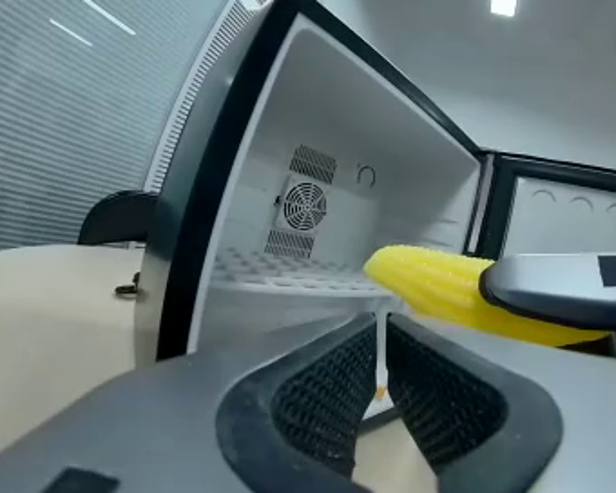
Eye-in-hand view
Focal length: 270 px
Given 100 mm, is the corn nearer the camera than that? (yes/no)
no
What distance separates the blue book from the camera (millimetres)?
not visible
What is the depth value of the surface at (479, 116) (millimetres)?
2142 mm
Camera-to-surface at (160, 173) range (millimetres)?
1154 mm
